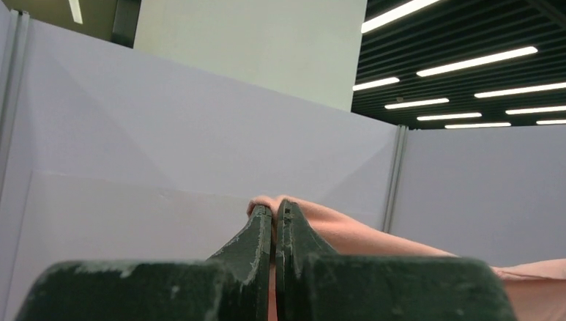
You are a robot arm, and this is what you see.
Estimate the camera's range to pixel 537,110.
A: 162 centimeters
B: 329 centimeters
B
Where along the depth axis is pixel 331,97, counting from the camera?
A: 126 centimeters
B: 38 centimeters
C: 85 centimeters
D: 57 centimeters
A
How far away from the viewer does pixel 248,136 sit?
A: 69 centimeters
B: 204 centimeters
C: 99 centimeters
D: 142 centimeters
C
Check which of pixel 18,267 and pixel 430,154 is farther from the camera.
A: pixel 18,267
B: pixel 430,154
B
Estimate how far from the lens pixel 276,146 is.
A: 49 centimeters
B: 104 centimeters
B
